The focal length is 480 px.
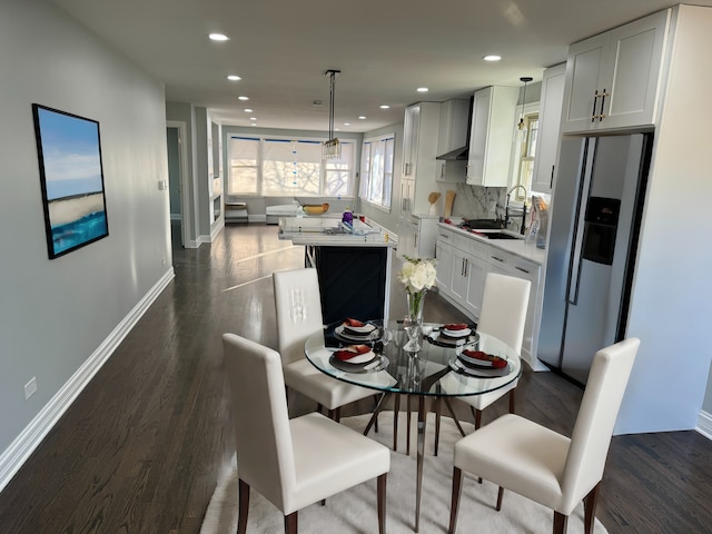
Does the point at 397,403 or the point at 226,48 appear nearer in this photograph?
the point at 397,403

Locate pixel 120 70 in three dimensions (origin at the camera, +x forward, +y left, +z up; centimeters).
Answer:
(434, 212, 177)

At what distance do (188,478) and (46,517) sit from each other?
0.60 m

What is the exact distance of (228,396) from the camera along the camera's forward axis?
10.7 ft

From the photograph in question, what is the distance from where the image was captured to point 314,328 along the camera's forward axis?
9.53 ft

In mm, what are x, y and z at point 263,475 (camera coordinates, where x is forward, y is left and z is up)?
(1802, 347, -780)

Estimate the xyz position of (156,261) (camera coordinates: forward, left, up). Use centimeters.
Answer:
(566, 235, 6)

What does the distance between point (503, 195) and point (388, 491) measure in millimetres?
4119

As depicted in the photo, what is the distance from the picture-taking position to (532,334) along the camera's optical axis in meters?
3.88

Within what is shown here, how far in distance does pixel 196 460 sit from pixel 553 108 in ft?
12.3

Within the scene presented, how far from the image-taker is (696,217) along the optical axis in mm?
2783

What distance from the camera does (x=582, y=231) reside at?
3.32 m

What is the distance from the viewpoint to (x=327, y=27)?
3199 mm

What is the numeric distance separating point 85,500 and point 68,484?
176mm

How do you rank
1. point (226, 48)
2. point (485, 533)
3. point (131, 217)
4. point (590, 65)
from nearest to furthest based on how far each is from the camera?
1. point (485, 533)
2. point (590, 65)
3. point (226, 48)
4. point (131, 217)

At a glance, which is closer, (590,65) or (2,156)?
(2,156)

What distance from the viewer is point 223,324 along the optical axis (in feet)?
15.5

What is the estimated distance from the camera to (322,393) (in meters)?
2.48

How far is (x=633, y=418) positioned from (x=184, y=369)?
3.10 m

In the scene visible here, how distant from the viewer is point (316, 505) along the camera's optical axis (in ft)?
7.36

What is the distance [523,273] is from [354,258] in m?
1.50

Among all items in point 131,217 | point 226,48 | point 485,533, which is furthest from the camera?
point 131,217
